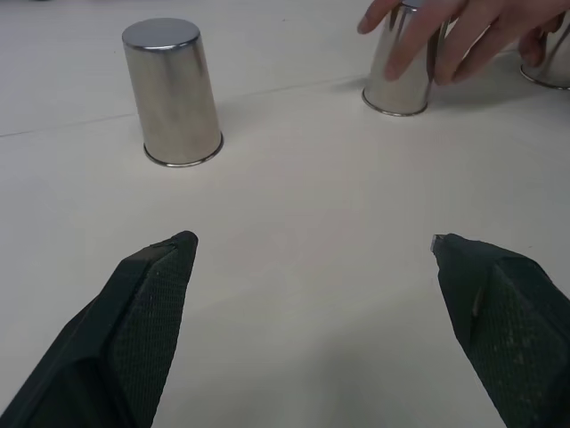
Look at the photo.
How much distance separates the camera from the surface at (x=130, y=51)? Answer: 21.0 centimetres
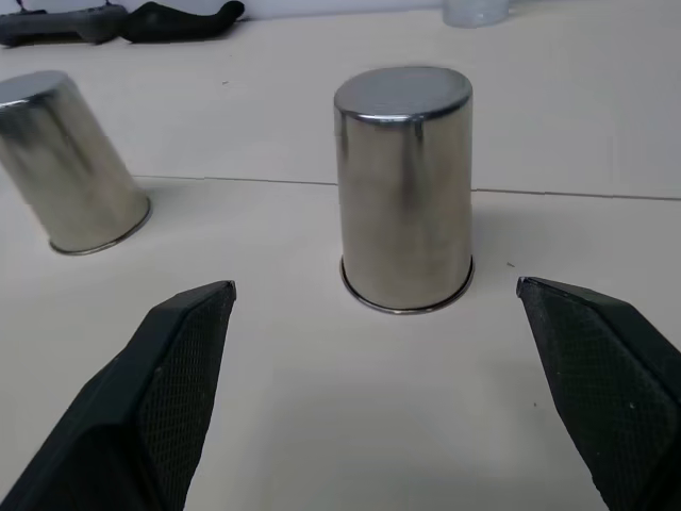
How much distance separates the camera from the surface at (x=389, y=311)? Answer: 17.2 centimetres
